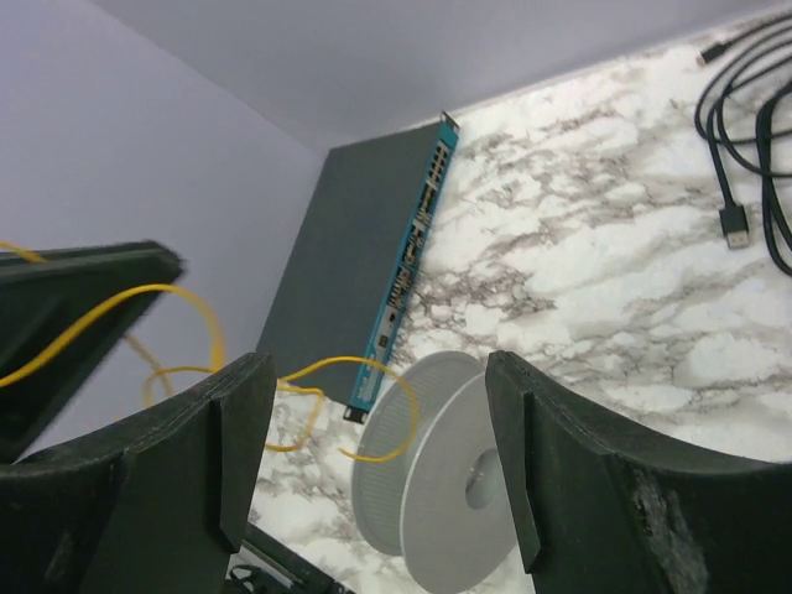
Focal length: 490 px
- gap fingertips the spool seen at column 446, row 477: 26.3 cm
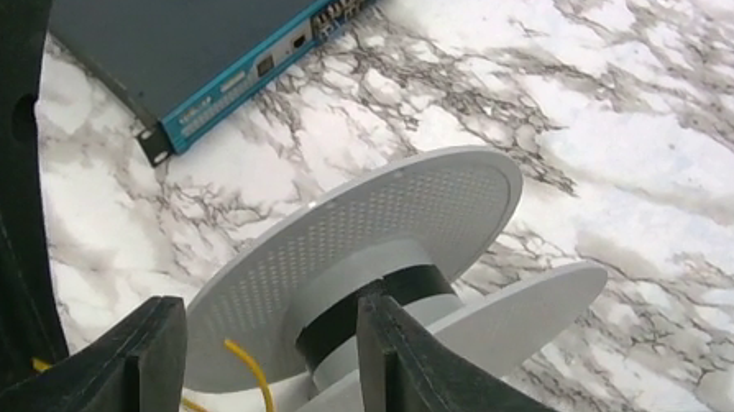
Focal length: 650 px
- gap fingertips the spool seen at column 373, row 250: 15.3 cm
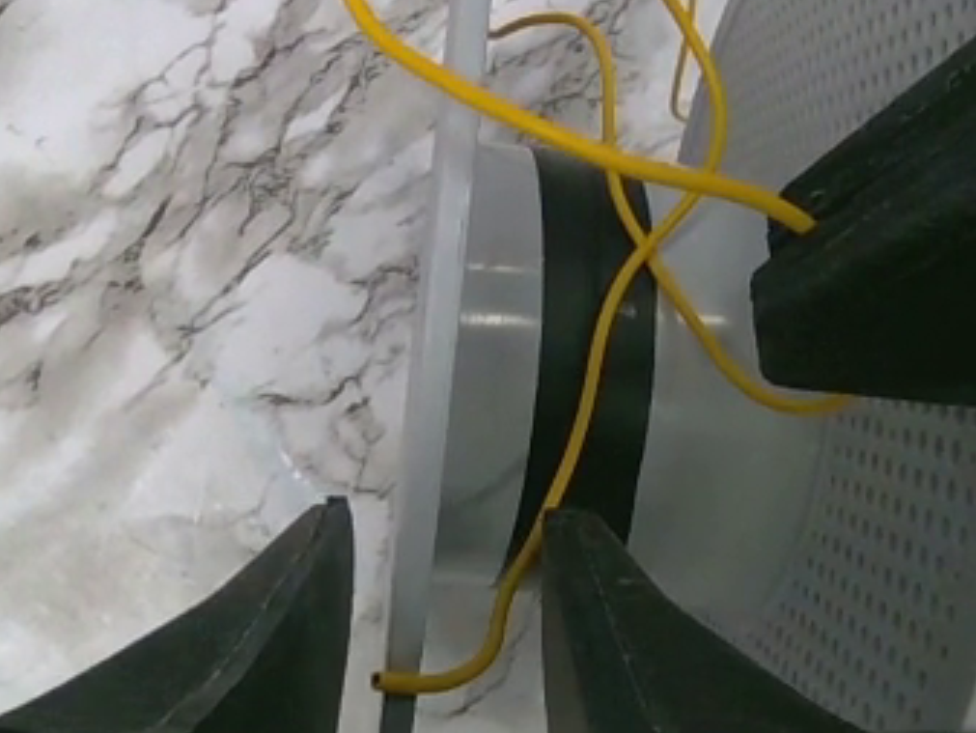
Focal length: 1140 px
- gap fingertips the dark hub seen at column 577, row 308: 4.3 cm
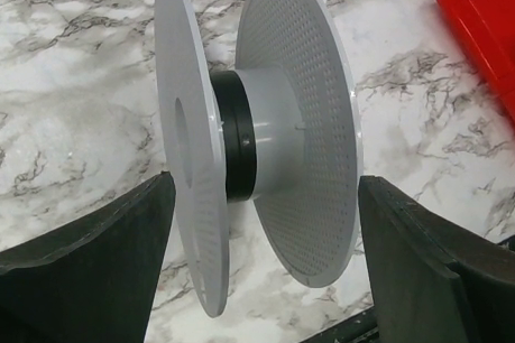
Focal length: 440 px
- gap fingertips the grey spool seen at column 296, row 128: 9.7 cm
